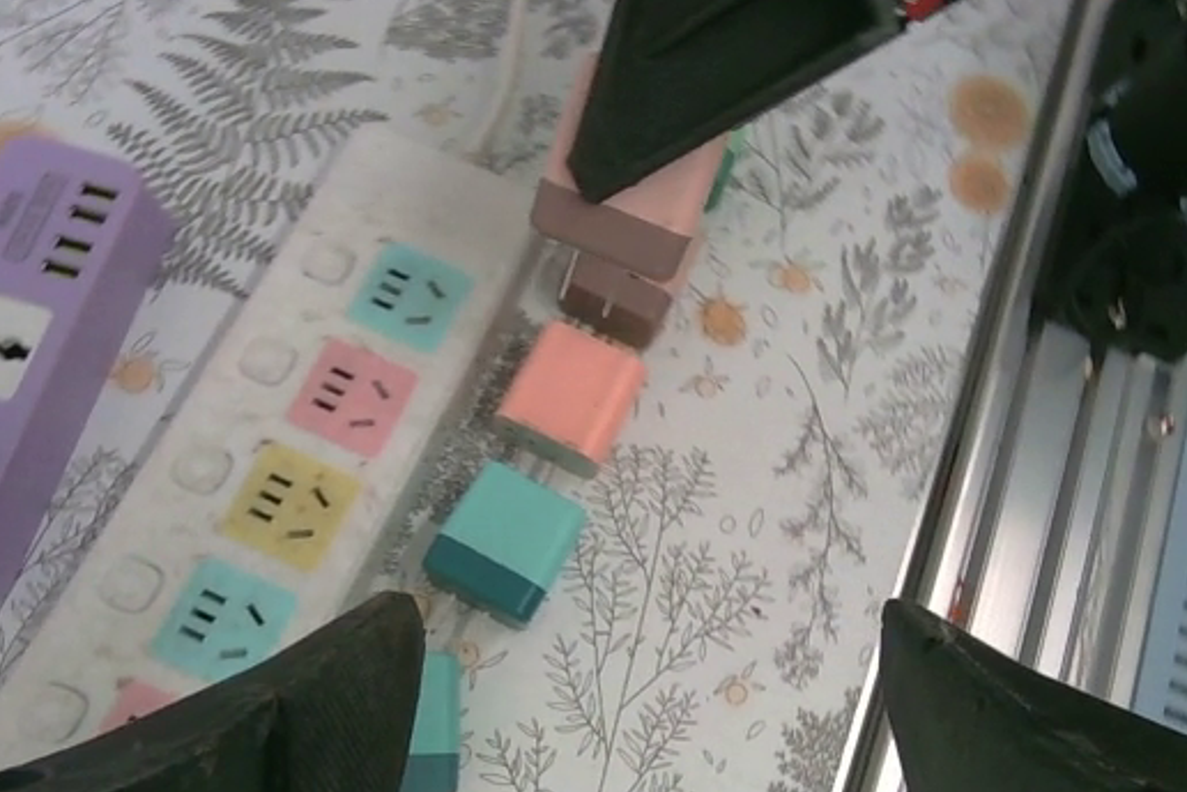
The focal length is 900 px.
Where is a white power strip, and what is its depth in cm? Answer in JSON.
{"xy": [251, 521], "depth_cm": 28.7}
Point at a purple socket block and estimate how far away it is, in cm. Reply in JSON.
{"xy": [37, 201], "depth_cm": 30.5}
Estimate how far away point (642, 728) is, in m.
0.317
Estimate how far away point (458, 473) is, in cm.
33.2
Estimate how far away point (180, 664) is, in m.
0.273
